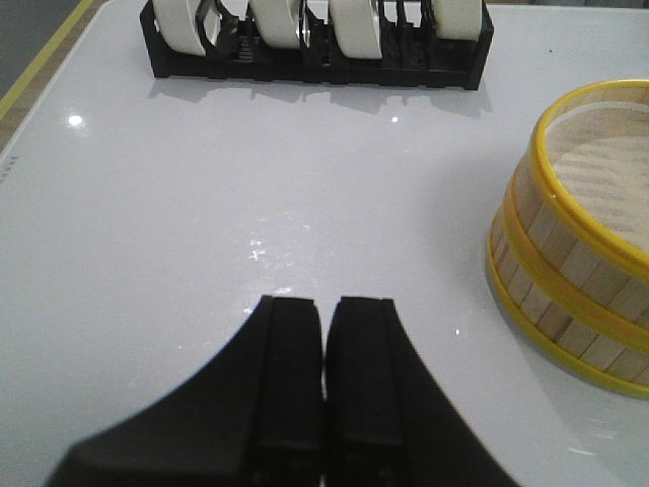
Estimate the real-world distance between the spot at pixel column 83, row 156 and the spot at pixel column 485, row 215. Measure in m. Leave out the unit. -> 0.413
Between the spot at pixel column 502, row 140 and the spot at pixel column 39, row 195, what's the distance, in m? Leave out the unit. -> 0.482
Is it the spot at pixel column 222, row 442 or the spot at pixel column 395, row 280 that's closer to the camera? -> spot at pixel column 222, row 442
